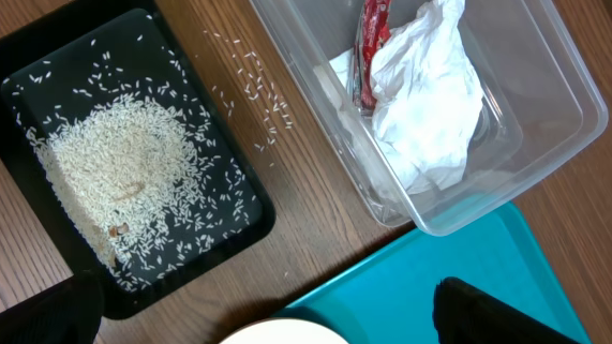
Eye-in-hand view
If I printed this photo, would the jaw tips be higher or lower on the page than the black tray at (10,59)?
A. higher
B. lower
B
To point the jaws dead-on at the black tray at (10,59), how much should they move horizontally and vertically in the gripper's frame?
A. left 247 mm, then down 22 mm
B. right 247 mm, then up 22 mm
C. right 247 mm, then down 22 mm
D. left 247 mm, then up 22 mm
D
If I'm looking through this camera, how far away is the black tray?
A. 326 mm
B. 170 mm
A
